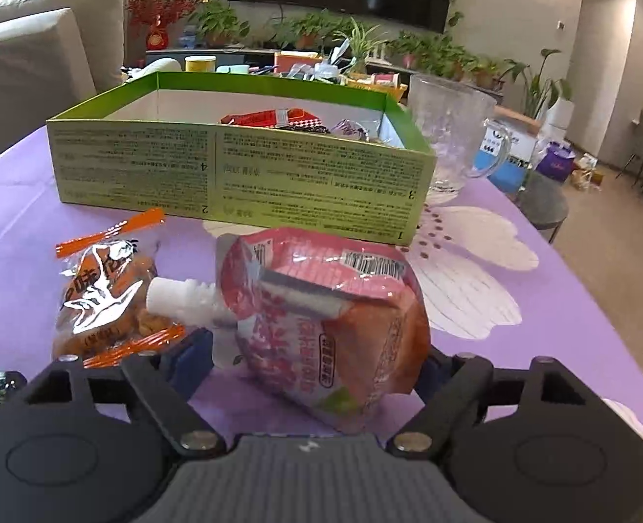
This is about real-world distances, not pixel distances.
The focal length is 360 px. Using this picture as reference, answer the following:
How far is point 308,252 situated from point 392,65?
8.522 feet

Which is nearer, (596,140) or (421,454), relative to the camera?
(421,454)

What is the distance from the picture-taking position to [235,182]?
215 millimetres

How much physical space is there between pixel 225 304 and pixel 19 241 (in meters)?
0.20

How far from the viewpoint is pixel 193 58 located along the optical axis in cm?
82.4

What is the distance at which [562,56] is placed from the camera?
234.5 centimetres

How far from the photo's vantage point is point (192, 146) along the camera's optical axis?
7.89 inches

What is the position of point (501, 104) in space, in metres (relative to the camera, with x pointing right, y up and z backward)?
(1.493, 1.259, -2.505)

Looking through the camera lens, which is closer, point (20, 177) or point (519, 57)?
point (20, 177)

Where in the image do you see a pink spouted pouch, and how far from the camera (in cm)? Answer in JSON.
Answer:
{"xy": [327, 315], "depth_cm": 9.6}

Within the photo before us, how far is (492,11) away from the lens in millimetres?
2089

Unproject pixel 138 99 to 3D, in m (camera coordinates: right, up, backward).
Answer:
(-0.191, 0.169, -0.319)

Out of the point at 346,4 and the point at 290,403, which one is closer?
the point at 290,403

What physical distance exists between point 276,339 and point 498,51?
3109 millimetres

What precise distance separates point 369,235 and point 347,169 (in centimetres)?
4.8

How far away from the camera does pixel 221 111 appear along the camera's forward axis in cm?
37.3

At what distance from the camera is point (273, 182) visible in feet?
0.70

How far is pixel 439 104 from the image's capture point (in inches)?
10.97
